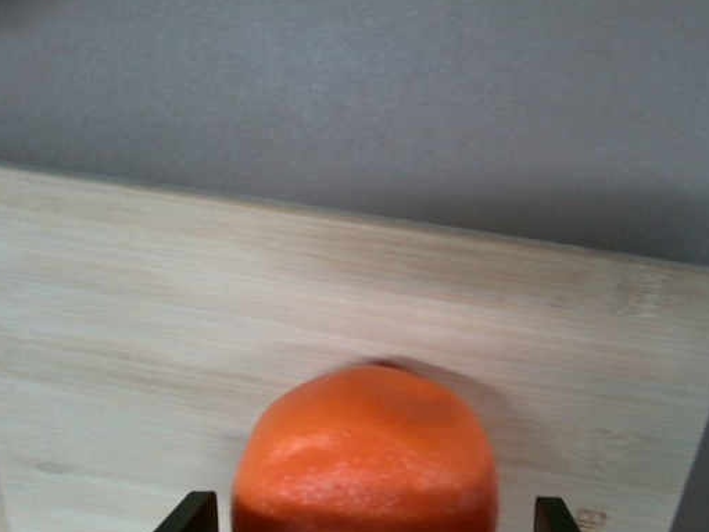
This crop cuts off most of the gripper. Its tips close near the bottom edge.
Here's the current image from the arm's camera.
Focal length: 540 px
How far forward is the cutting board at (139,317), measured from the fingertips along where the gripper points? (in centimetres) 1.8 centimetres.
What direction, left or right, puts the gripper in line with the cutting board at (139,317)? Left.
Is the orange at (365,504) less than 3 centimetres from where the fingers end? No.
